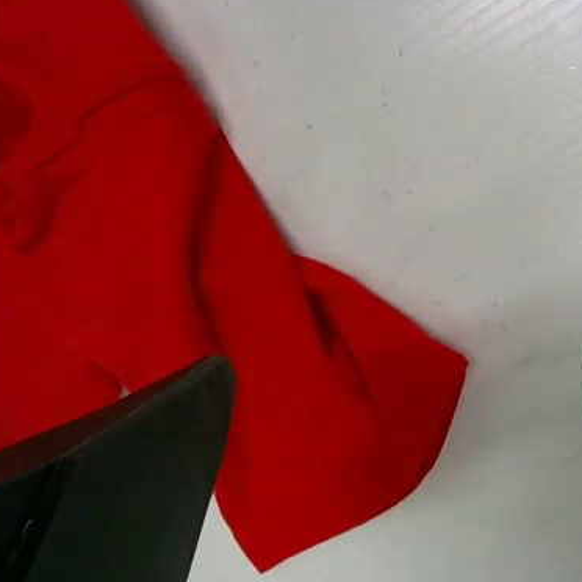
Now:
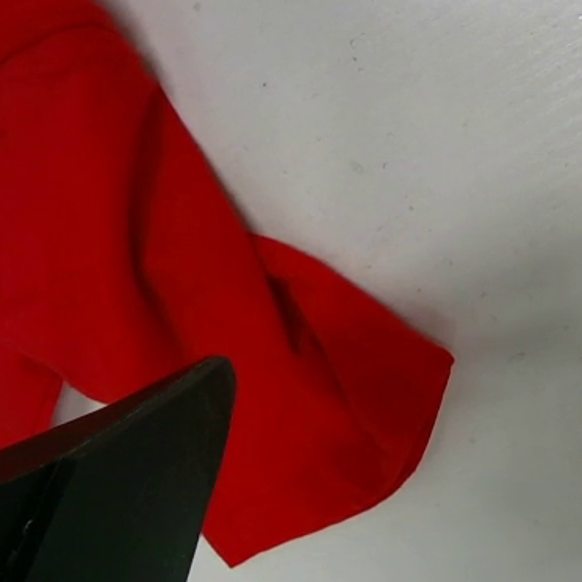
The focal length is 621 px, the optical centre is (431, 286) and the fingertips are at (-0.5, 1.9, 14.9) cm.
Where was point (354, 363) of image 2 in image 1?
[380, 368]
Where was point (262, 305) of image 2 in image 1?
[301, 316]
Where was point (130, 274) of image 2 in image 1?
[188, 289]
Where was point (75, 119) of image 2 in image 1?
[150, 156]
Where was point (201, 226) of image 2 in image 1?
[251, 247]
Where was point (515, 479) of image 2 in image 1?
[526, 480]
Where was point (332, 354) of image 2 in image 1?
[361, 359]
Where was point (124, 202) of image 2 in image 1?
[187, 226]
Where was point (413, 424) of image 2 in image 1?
[431, 423]
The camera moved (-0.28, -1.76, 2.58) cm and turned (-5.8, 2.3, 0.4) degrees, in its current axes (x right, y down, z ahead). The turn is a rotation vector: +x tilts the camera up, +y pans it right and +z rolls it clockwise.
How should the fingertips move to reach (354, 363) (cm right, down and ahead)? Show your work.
In image 1: (380, 368)
Lens distortion: small
Without the rotation = (380, 368) rotated by (5.8, -2.3, -0.4) degrees = (356, 305)
Shift in y = 305 - 363 = -58 px
Pixels from centre = 305 - 286 = 19 px
Depth = (focal length · move down - pixels from centre · move ahead) / shift = (621 · (-1.76) - 19 · 2.58) / (-58) = (-1092.96 - 49.02) / (-58) = -1141.98 / (-58) = 19.7 cm
Right of the camera = (x - centre x) · depth / focal length = (354 - 431) · 19.7 / 621 = -2.4 cm
Down from the camera = (y - centre y) · depth / focal length = (363 - 286) · 19.7 / 621 = 2.4 cm
From the fingertips = (right, down, depth) - fingertips = (-2.4, 2.4, 19.7) - (-0.5, 1.9, 14.9) = (-1.9, 0.5, 4.8) cm
Between the fingers? no
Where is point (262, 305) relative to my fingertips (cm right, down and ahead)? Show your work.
In image 1: (301, 316)
Lens distortion: small
Without the rotation = (301, 316) rotated by (5.8, -2.3, -0.4) degrees = (275, 254)
Shift in y = 254 - 305 = -51 px
Pixels from centre = 254 - 286 = -32 px
Depth = (focal length · move down - pixels from centre · move ahead) / shift = (621 · (-1.76) - (-32) · 2.58) / (-51) = (-1092.96 - (-82.56)) / (-51) = -1010.4 / (-51) = 19.8 cm
Right of the camera = (x - centre x) · depth / focal length = (262 - 431) · 19.8 / 621 = -5.4 cm
Down from the camera = (y - centre y) · depth / focal length = (305 - 286) · 19.8 / 621 = 0.6 cm
From the fingertips = (right, down, depth) - fingertips = (-5.4, 0.6, 19.8) - (-0.5, 1.9, 14.9) = (-4.9, -1.3, 4.9) cm
Between the fingers? no
